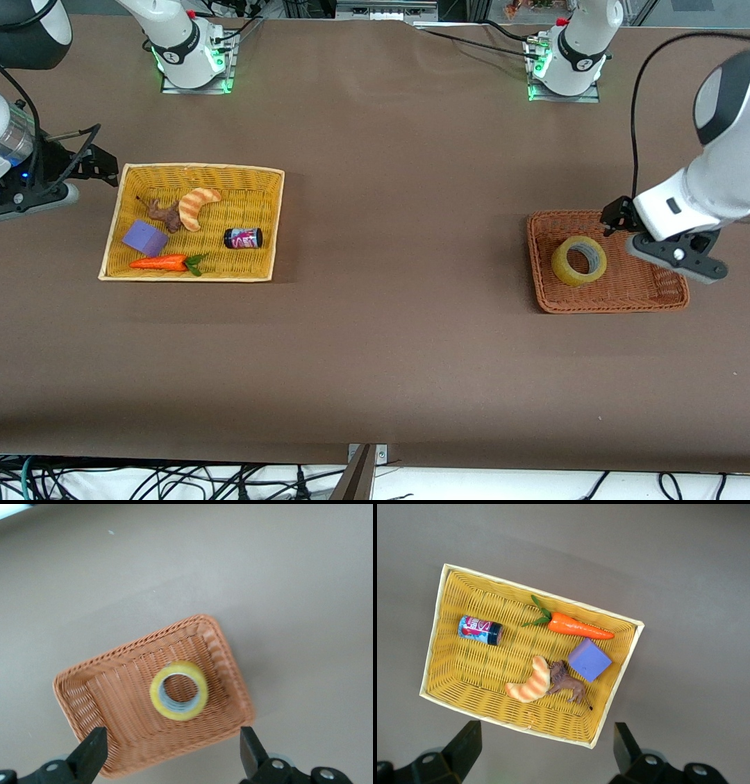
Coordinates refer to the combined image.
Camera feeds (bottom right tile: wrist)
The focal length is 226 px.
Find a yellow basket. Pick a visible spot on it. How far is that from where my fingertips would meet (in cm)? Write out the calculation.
Where the fingertips would meet: pixel (550, 727), depth ≈ 16.4 cm
Yellow basket: pixel (441, 650), depth ≈ 46.7 cm
Ahead = object depth − fingertip depth = 46.7 − 16.4 = 30.3 cm
Right of the fingertips ≈ -24.7 cm
Down from the fingertips ≈ -4.8 cm
Straight-line distance = √(ahead² + right² + down²) = √(30.3² + (-24.7)² + (-4.8)²) = 39.4 cm
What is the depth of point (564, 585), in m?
0.476
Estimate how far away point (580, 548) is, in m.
0.461
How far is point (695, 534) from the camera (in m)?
0.456
